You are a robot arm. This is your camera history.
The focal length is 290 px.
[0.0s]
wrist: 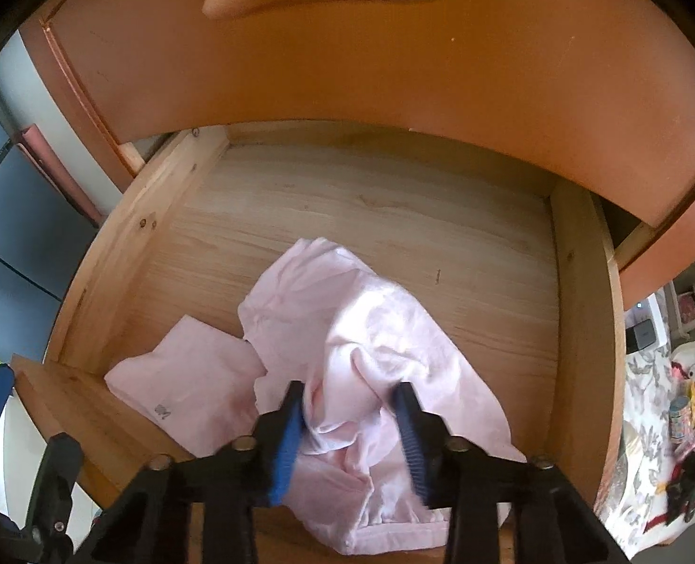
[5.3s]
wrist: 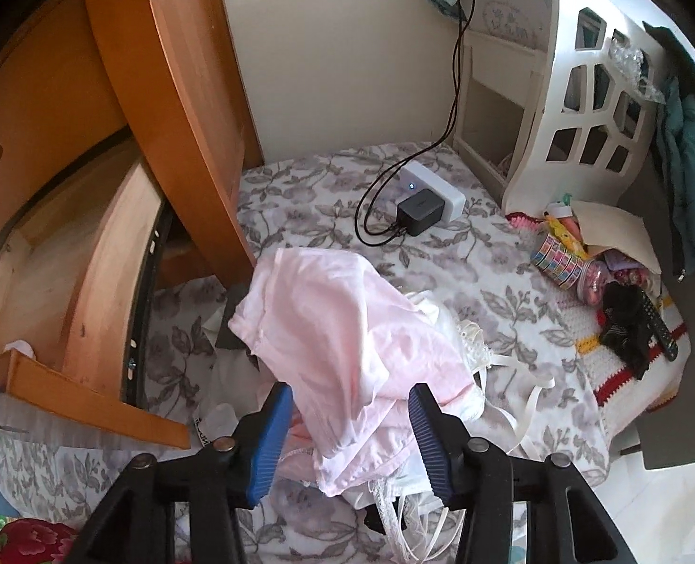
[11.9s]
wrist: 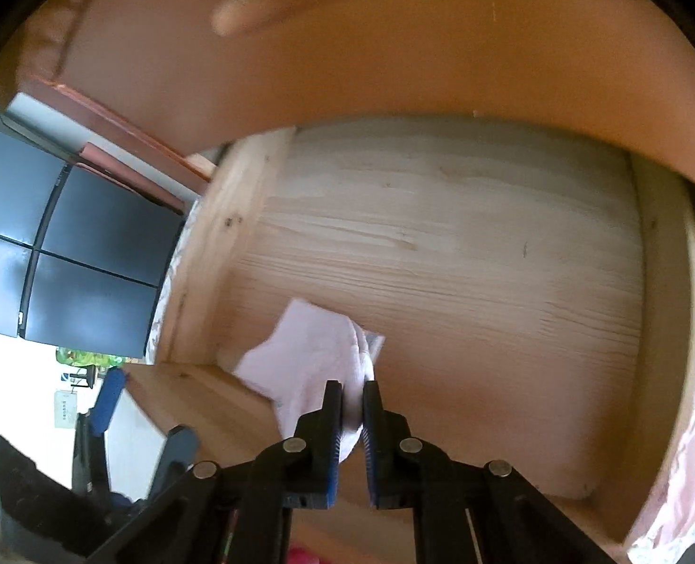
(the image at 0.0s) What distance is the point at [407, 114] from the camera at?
11.2 cm
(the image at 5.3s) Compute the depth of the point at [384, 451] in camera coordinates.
16.4 cm
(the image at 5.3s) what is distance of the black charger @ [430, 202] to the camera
40.4 cm
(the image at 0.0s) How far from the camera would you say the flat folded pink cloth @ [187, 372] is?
15.6 cm
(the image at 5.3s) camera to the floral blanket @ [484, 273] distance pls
37.3 cm
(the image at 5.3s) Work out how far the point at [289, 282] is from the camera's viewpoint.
18.2 cm
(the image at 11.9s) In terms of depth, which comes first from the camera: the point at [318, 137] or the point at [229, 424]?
the point at [229, 424]
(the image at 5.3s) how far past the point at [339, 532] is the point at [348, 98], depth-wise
29.8 cm
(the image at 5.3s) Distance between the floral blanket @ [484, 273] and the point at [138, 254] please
39.7 cm
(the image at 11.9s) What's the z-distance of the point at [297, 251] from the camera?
26.1 cm
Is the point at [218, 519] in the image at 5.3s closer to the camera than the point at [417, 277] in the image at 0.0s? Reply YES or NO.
YES
